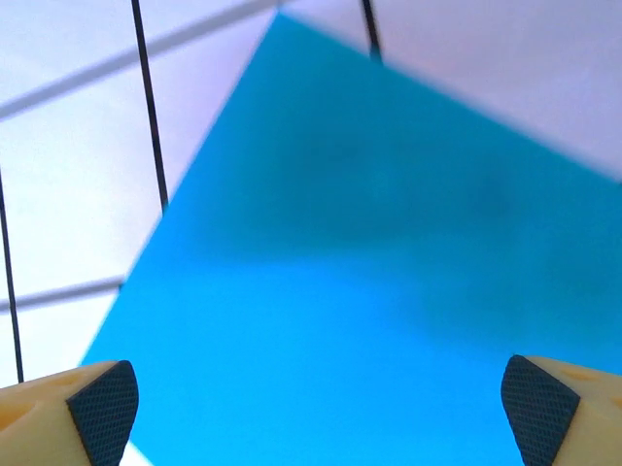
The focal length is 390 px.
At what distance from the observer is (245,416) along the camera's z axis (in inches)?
5.99

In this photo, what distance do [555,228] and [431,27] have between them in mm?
80

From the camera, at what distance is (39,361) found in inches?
7.33

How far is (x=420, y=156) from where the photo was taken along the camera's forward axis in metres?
0.134

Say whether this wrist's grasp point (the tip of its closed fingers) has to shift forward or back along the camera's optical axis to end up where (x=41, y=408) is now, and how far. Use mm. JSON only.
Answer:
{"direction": "back", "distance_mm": 25}

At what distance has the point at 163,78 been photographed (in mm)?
167

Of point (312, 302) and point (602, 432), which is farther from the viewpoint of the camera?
point (312, 302)

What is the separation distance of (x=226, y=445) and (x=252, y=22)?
0.563 feet

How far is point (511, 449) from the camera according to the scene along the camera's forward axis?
0.123 m

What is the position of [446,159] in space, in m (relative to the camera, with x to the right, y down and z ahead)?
(0.047, -0.027, 0.131)

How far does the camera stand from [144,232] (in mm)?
169

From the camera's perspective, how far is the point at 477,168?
0.420 ft

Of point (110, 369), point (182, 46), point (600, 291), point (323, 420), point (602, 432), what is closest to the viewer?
point (602, 432)

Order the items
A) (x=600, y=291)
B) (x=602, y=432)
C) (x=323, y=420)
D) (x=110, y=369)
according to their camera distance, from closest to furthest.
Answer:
(x=602, y=432) < (x=110, y=369) < (x=600, y=291) < (x=323, y=420)

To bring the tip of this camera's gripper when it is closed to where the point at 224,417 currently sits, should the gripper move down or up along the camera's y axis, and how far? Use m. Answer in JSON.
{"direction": "down", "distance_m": 0.039}

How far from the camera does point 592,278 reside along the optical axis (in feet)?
0.385

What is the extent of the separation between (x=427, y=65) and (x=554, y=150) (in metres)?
0.051

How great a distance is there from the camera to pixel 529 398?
0.270ft

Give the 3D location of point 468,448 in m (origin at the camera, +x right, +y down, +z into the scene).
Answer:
(0.053, 0.071, 0.127)

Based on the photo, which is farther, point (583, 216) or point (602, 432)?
point (583, 216)

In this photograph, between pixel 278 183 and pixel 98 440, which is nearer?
pixel 98 440

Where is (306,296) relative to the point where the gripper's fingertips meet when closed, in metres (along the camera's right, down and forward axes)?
(-0.004, -0.012, 0.052)

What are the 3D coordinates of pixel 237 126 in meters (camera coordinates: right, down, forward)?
(-0.030, -0.045, 0.156)

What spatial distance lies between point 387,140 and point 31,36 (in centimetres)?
19.0

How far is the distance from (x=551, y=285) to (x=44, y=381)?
0.139 meters

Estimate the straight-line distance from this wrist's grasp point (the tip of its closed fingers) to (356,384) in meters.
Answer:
0.052

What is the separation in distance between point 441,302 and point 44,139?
0.199 meters
